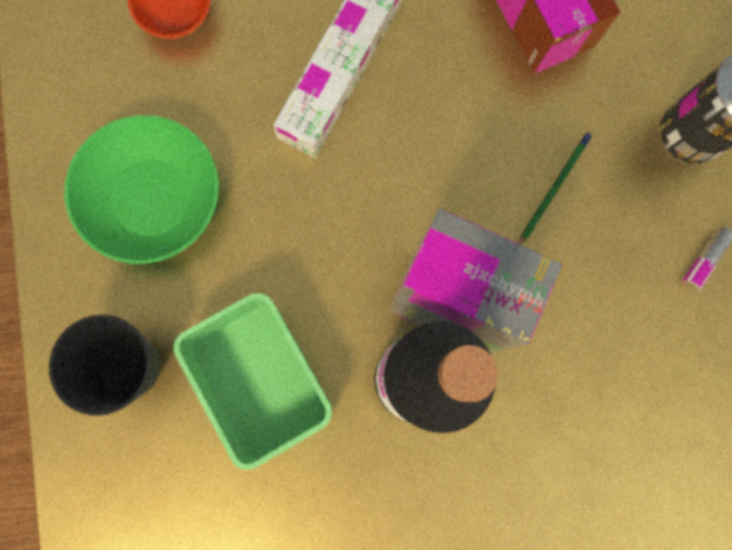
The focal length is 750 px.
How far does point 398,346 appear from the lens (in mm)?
514

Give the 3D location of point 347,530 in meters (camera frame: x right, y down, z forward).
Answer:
(-0.017, 0.231, 0.677)

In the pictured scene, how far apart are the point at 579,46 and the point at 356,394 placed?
398 mm

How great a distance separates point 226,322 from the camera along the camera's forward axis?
680mm

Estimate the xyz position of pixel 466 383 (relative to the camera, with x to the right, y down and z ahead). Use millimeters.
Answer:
(53, 58, 401)

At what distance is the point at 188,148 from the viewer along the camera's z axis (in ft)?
2.307

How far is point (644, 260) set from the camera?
724 mm

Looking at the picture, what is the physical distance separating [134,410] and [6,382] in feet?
3.339

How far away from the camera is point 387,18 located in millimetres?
722

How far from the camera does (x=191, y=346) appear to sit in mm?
682

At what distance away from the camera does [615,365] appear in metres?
0.708

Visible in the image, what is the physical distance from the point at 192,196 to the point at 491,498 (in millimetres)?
396

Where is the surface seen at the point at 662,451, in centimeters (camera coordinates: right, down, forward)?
(27.5, 16.4, 69.7)

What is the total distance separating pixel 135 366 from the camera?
2.258 ft

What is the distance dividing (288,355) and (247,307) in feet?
0.208

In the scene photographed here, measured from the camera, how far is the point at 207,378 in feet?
2.263
